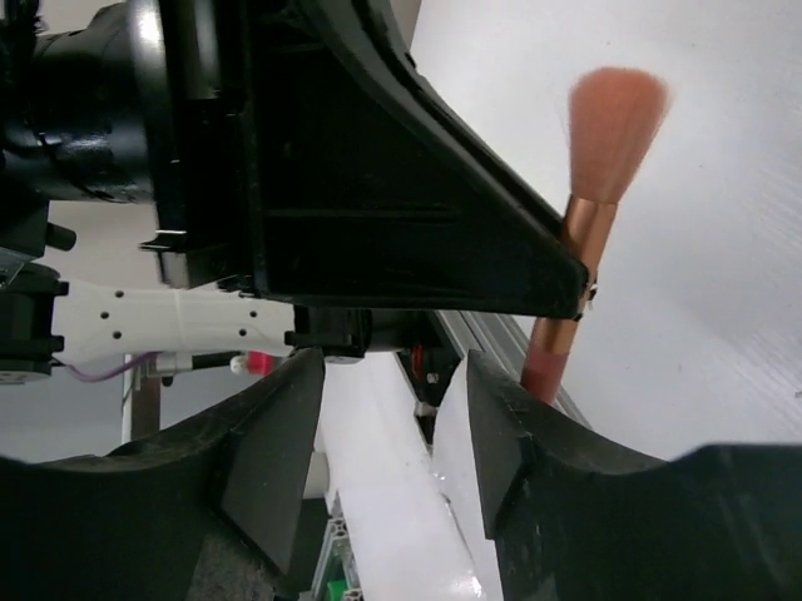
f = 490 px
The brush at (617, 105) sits 0.090 meters from the gripper's fingertips.
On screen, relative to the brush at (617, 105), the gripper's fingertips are lower.
